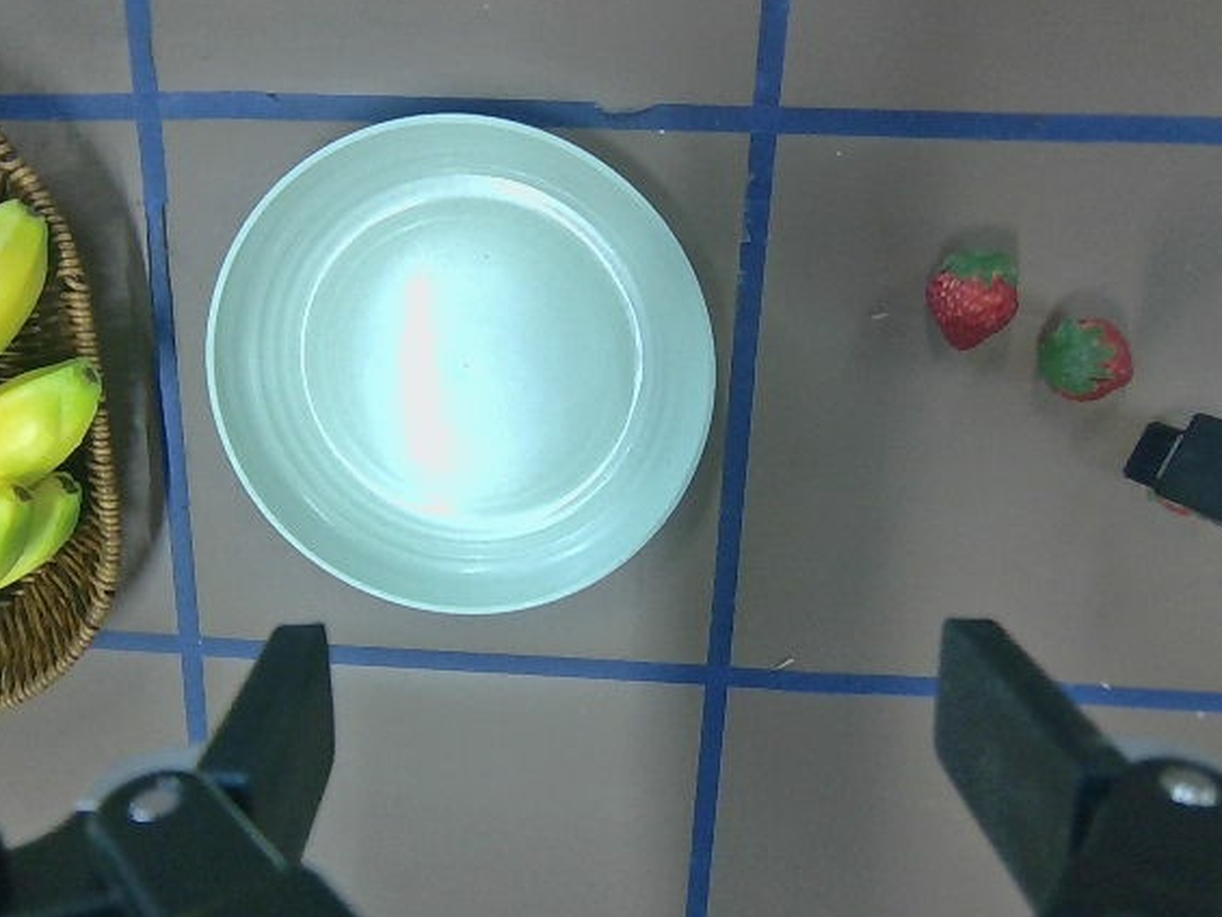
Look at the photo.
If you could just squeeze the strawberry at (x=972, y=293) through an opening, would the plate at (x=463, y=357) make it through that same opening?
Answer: no
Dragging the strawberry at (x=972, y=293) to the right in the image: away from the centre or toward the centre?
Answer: away from the centre
